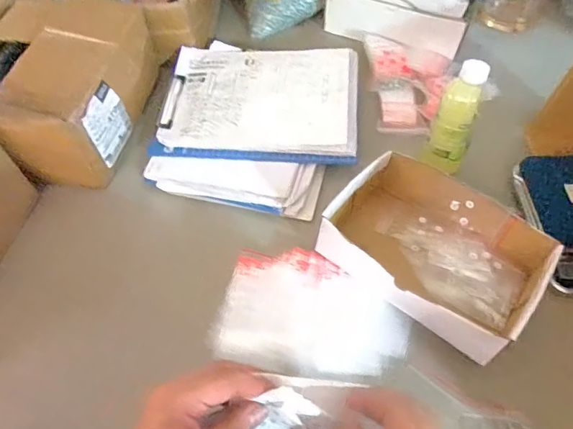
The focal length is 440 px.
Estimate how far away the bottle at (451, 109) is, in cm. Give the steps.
Edges: (474, 58), (438, 168)
Physical size ≈ 15.3 cm
Apparent size = √((474 - 438)² + (168 - 58)²) = 116 px
Distance = focal length × physical size / apparent size = 440 × 15.3 / 116 = 58.0 cm
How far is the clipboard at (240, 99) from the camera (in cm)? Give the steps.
Edges: (161, 106), (357, 109)
Physical size ≈ 30.3 cm
Apparent size = √((357 - 161)² + (109 - 106)²) = 196 px
Distance = focal length × physical size / apparent size = 440 × 30.3 / 196 = 68.0 cm
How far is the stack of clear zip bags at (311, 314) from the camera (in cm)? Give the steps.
Edges: (222, 298), (409, 336)
Physical size ≈ 22.3 cm
Apparent size = √((409 - 222)² + (336 - 298)²) = 191 px
Distance = focal length × physical size / apparent size = 440 × 22.3 / 191 = 51.4 cm
